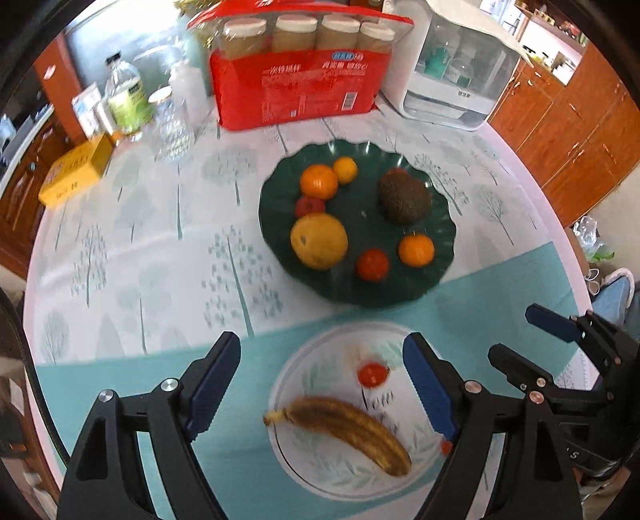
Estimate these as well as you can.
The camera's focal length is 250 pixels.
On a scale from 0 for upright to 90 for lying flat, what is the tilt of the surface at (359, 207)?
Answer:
89 deg
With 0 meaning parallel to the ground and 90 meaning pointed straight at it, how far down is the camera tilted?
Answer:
65 deg
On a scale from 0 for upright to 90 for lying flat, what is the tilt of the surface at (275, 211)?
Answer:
70 deg
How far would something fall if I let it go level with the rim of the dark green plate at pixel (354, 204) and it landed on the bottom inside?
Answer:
1.9 centimetres
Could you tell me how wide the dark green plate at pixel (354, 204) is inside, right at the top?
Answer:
22.3 centimetres
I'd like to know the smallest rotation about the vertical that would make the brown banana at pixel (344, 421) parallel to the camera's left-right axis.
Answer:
26 deg
